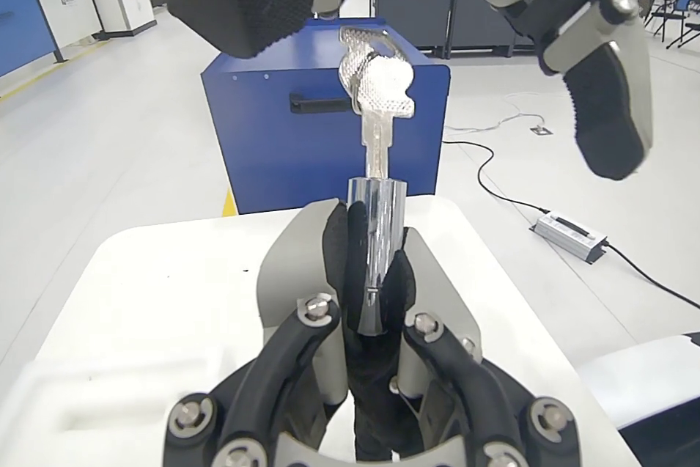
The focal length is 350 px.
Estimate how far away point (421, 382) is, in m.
0.084
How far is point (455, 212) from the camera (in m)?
0.618
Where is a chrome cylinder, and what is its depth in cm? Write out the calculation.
Pixel: (378, 200)
Edge pixels: (369, 335), (378, 178)
Size in the image = √((378 - 369)² + (335 - 178)²) = 157 px
True size ≈ 4.8 cm
Distance = focal length · true size / size in the image = 350 · 4.8 / 157 = 10.7 cm
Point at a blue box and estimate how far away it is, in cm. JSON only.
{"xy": [286, 124], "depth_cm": 59.9}
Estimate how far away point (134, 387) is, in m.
0.329
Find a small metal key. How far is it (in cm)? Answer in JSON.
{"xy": [374, 79], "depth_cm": 12.1}
